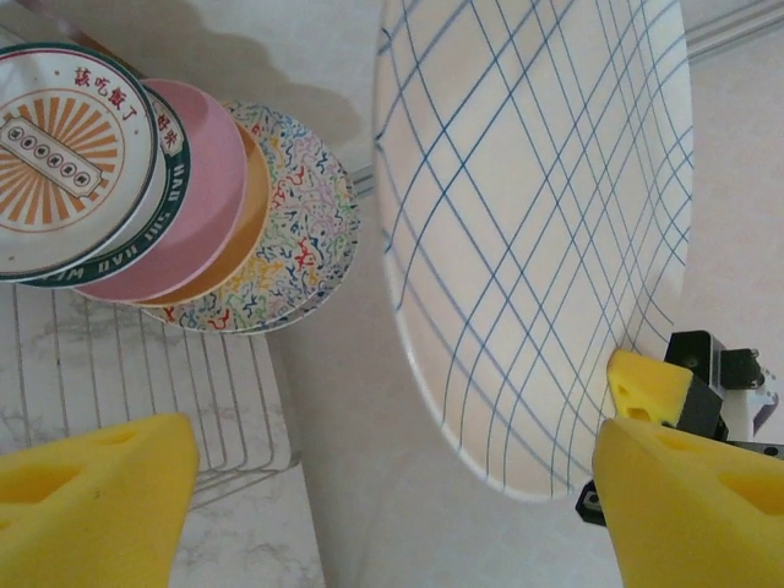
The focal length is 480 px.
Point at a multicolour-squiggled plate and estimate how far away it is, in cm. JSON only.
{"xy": [309, 235], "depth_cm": 48.7}
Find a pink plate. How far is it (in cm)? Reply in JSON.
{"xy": [197, 238], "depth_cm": 36.9}
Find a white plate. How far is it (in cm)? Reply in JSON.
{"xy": [77, 129], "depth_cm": 34.5}
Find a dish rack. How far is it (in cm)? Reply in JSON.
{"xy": [86, 364], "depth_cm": 43.0}
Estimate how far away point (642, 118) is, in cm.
23.8
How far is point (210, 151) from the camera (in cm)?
38.5
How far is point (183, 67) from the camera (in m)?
0.506
